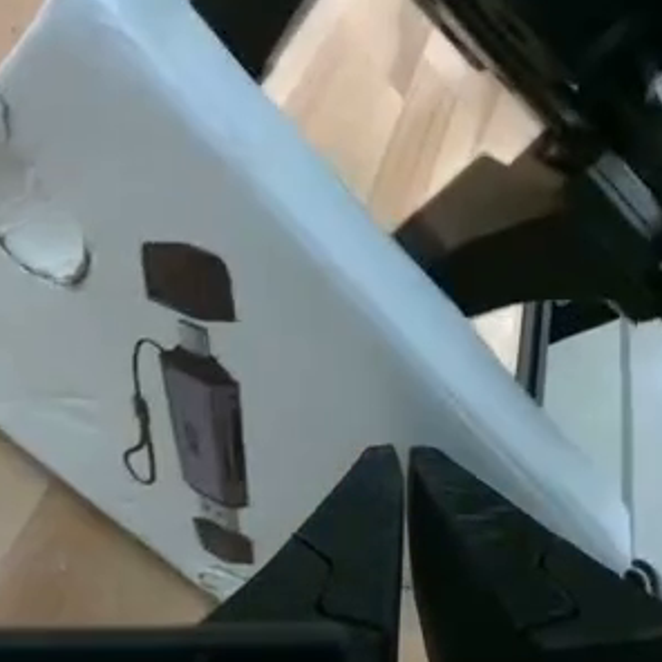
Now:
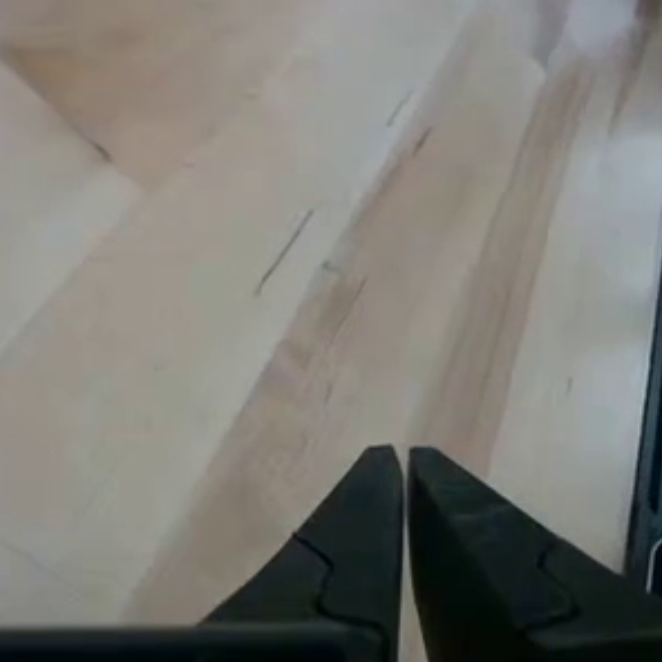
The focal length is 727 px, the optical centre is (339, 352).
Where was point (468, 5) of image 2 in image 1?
[323, 28]
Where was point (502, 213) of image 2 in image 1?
hidden
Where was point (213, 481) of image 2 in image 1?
[6, 579]
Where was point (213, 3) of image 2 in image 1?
[23, 23]
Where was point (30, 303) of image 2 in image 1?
out of view
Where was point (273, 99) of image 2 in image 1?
hidden
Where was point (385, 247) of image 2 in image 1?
hidden
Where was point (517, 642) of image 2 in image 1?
on the gripper
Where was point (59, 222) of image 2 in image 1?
out of view
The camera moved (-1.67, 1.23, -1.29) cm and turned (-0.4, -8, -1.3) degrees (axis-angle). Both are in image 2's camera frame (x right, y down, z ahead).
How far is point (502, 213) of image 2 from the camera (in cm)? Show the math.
Match in image 1: hidden, so can't triangulate
Estimated depth ≈ 26.0 cm
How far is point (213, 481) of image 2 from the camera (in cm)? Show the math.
Match in image 1: (6, 579)
Lens distortion: small
Without the rotation = (6, 579) rotated by (0.4, 8, 1.3) degrees = (118, 556)
Disparity in x = 118 − 213 = -95 px
Pixels from centre = 118 − 339 = -221 px
Depth = (focal length × move right − pixels from centre × move ahead) / disparity = (727 × (-1.67) − (-221) × (-1.29)) / (-95) = (-1214.09 − 285.09) / (-95) = -1499.18 / (-95) = 15.8 cm
